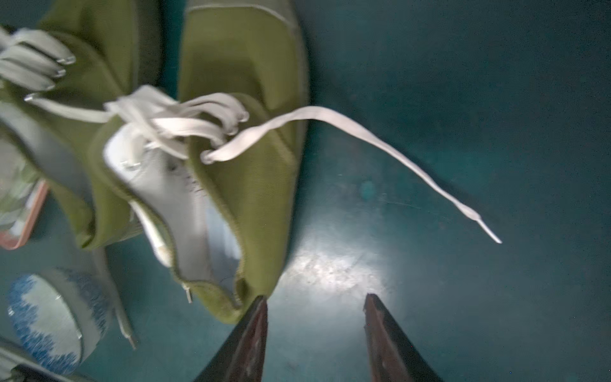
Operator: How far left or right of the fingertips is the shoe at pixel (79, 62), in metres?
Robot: left by 0.184 metres
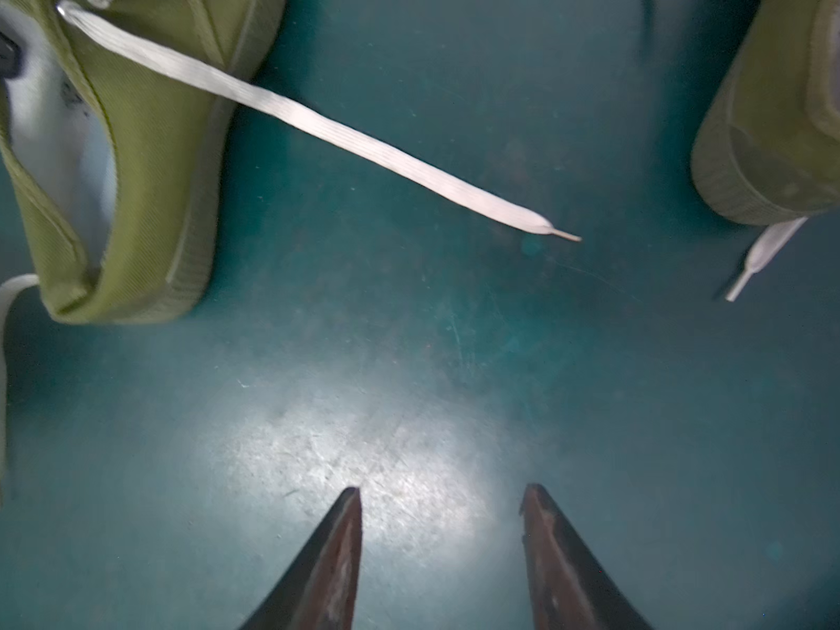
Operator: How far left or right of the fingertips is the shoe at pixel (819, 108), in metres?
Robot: right by 0.145 metres
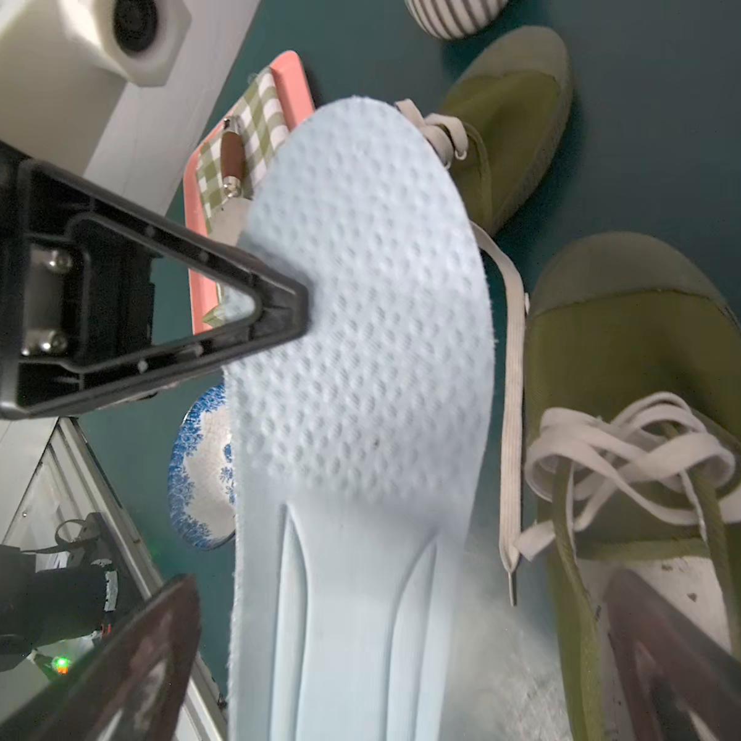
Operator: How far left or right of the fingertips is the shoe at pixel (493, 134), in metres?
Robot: right by 0.058 metres
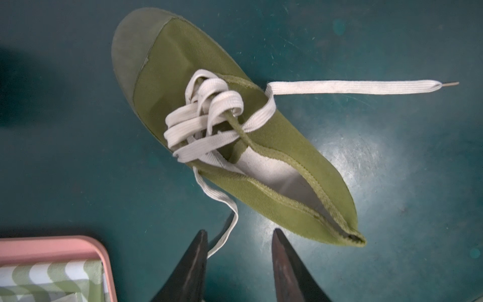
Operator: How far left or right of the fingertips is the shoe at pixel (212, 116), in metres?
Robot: left by 0.018 metres
